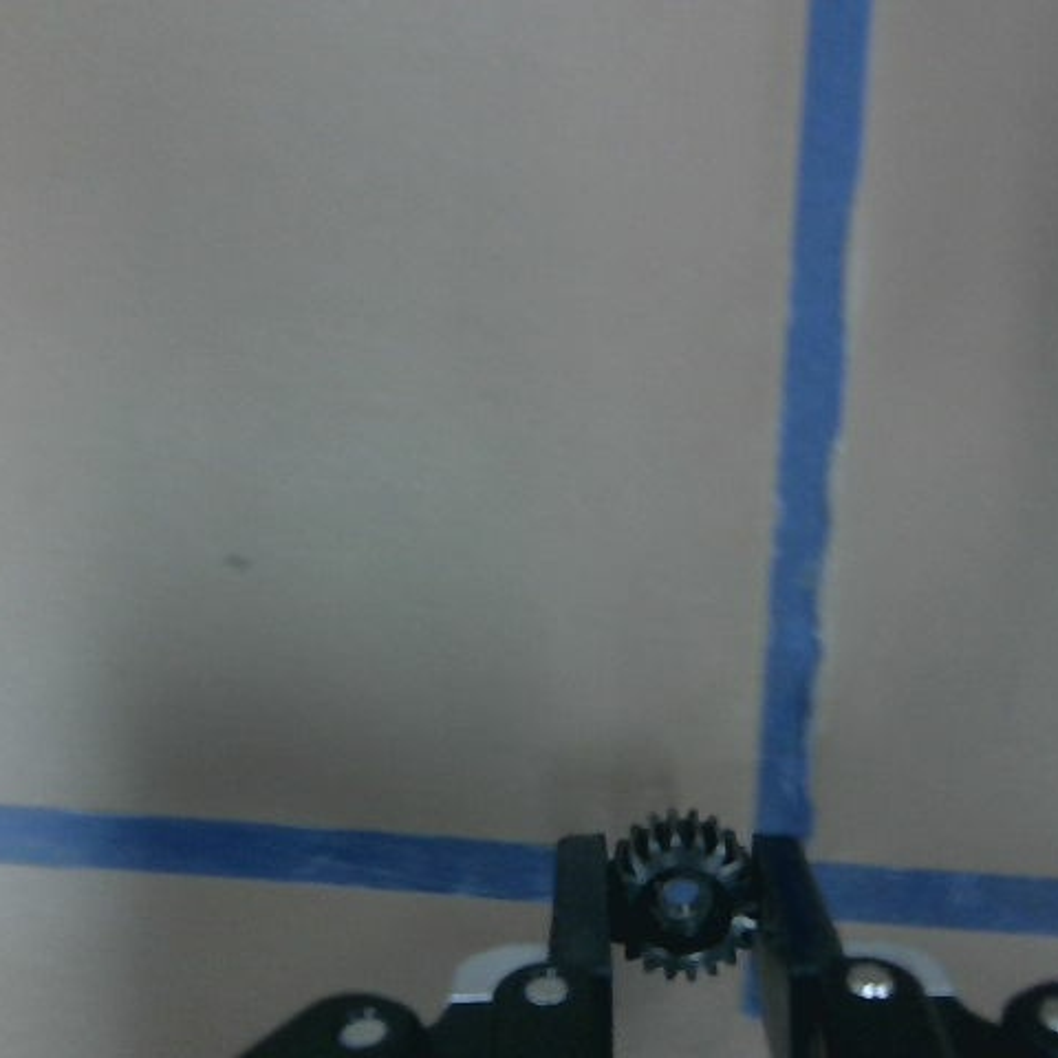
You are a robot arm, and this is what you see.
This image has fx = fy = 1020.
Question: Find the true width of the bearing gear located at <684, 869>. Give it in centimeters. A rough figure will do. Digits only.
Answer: 2

